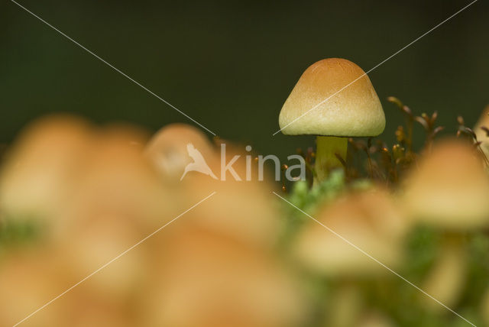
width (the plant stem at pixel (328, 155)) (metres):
0.006
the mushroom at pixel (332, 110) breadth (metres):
0.019
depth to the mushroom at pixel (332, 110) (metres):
0.135
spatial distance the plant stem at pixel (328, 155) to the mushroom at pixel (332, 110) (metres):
0.017
